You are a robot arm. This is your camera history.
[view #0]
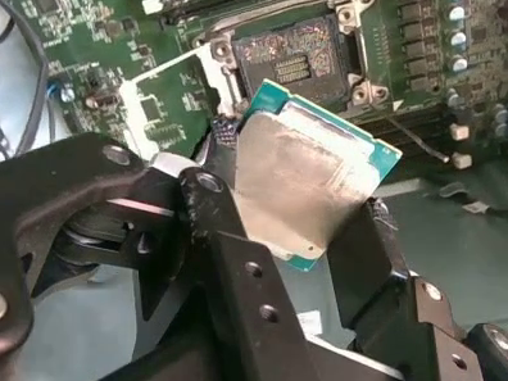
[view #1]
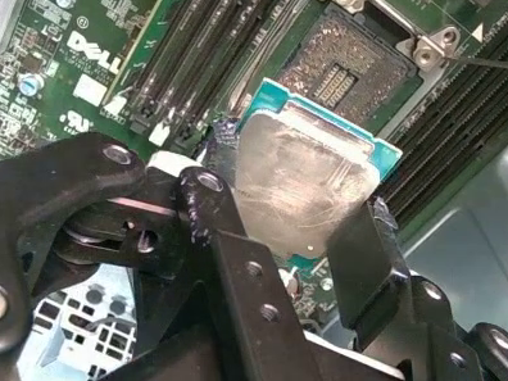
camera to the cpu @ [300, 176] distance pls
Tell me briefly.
Roughly 14.4 centimeters.
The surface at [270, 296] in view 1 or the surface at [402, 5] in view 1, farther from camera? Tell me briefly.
The surface at [402, 5] in view 1 is more distant.
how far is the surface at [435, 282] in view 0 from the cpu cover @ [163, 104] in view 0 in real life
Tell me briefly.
About 18.6 centimeters apart.
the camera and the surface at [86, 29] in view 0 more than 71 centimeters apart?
no
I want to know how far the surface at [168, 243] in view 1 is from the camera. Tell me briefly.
Estimated at 10.9 centimeters.
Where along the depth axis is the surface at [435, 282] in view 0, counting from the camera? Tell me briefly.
It's 25.8 centimeters away.
